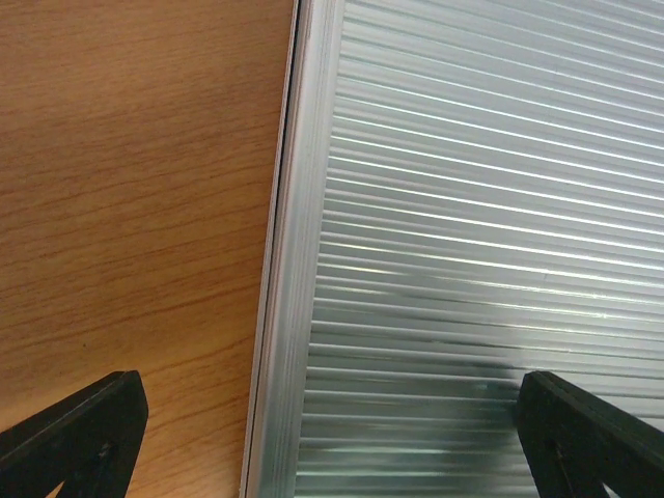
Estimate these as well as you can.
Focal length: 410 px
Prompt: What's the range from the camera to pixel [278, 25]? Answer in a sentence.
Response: Pixel [278, 25] lies at roughly 0.158 metres from the camera.

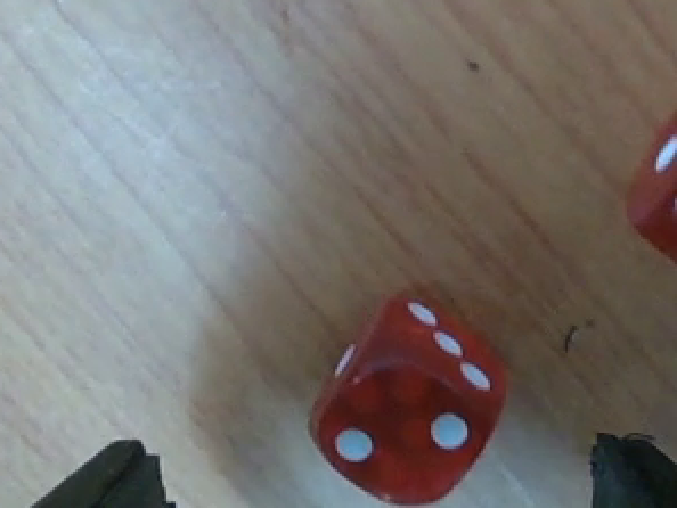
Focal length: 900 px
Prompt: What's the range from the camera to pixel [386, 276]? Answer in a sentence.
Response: Pixel [386, 276] lies at roughly 0.102 metres from the camera.

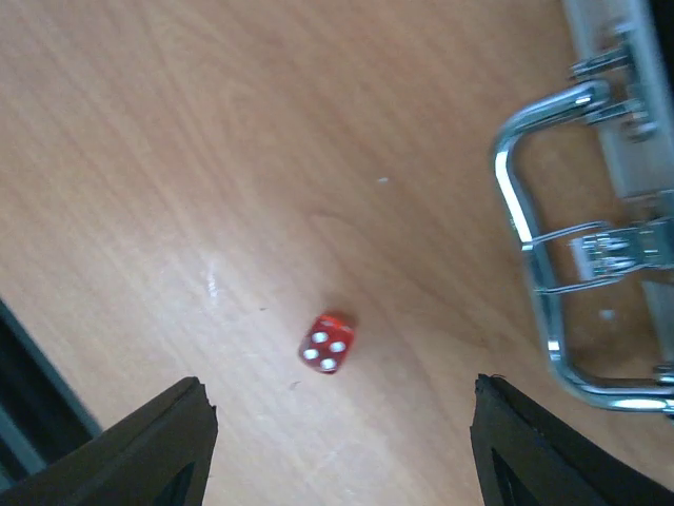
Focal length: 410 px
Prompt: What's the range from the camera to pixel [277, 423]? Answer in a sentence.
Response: Pixel [277, 423] lies at roughly 0.163 metres from the camera.

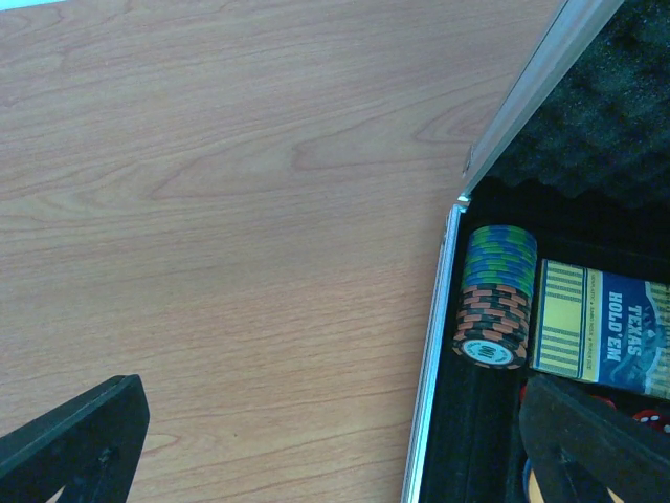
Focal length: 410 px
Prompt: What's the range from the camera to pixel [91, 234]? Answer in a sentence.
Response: Pixel [91, 234] lies at roughly 0.289 metres from the camera.

